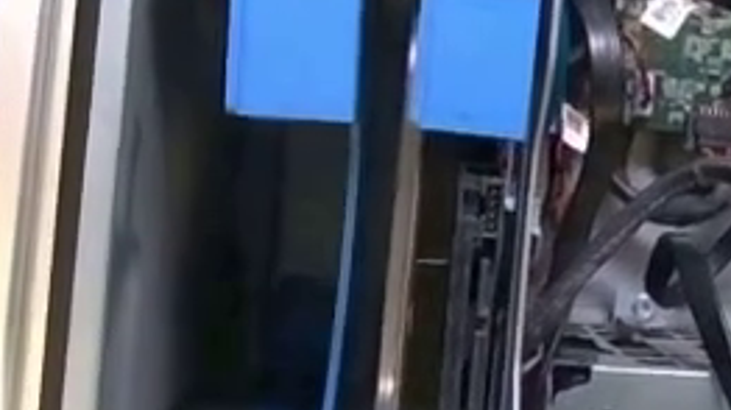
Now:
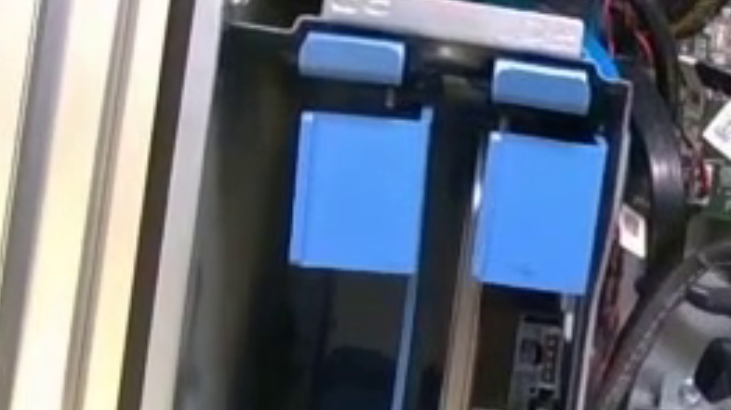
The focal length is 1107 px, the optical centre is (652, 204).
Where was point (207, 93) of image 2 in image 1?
out of view
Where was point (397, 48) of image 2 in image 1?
out of view
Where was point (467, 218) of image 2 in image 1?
[405, 78]
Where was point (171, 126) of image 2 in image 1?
out of view
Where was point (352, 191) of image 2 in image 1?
[287, 39]
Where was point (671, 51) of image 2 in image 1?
out of view
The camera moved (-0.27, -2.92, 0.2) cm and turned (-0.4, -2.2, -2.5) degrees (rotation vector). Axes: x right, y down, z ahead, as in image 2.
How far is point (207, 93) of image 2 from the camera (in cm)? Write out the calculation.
Same point in image 1: out of view, so can't triangulate
Depth ≈ 16.9 cm
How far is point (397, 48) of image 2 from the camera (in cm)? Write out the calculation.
Same point in image 1: out of view, so can't triangulate
Depth ≈ 18.2 cm
